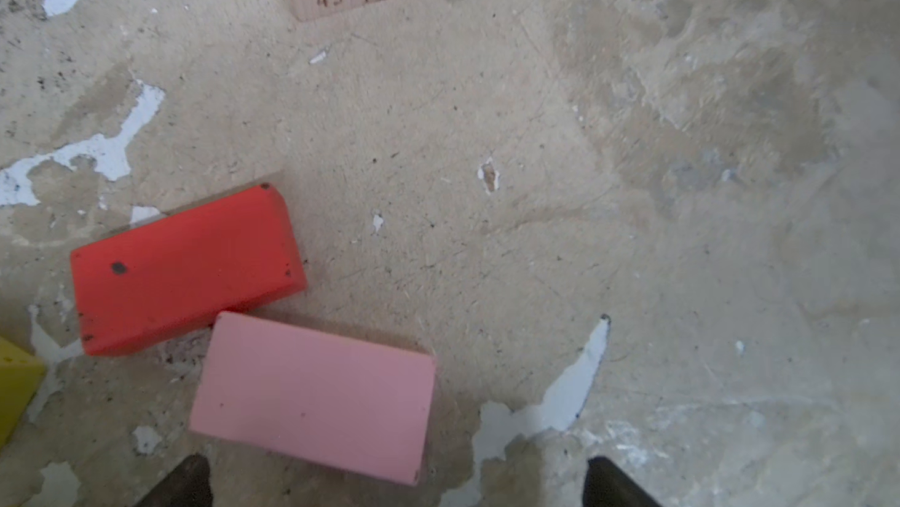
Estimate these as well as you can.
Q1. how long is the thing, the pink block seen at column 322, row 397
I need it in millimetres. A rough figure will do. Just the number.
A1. 60

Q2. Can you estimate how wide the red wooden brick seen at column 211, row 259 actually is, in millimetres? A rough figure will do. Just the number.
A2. 31

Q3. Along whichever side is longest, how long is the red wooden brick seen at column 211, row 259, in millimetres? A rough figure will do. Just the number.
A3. 62

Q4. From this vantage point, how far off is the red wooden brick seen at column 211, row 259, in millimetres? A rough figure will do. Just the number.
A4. 116

